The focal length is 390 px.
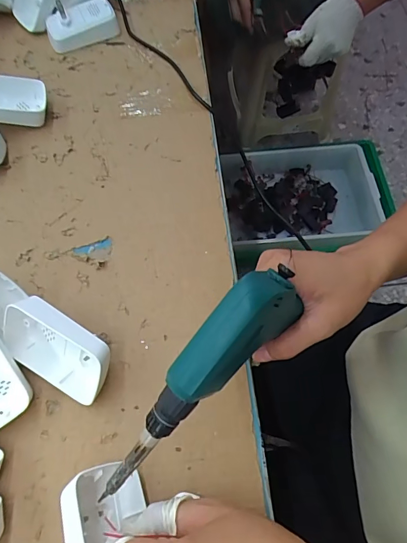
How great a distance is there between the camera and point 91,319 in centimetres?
35.9

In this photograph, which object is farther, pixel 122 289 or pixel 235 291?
pixel 122 289

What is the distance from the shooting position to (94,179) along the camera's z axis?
42.8 cm

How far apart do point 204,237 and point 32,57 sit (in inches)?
13.85

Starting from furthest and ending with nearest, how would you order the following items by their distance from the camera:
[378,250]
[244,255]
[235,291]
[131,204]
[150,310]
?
[244,255], [131,204], [150,310], [378,250], [235,291]

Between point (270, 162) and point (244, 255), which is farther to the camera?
point (270, 162)

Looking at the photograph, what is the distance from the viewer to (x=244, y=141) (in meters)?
1.464

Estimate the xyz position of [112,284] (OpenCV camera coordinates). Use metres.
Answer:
(-0.087, 0.012, 0.376)

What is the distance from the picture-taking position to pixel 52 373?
330 mm

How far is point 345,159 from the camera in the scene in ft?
4.347

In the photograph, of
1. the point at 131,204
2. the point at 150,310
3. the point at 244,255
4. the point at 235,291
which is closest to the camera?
the point at 235,291

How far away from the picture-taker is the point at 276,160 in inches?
50.20

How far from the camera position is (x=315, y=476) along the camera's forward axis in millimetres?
526

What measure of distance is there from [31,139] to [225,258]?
0.272 metres

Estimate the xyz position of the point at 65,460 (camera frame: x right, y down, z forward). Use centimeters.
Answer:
(-10.9, 14.9, 30.9)

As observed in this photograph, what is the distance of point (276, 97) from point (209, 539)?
1481 millimetres

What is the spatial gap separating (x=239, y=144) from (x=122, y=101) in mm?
1047

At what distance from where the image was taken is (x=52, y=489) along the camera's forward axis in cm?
30.0

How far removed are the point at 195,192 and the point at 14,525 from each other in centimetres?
33.0

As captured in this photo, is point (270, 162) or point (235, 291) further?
point (270, 162)

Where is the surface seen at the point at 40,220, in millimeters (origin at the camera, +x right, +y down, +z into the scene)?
(-170, -53, 408)

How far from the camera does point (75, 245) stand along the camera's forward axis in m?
0.397

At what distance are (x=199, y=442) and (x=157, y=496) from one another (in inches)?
1.95
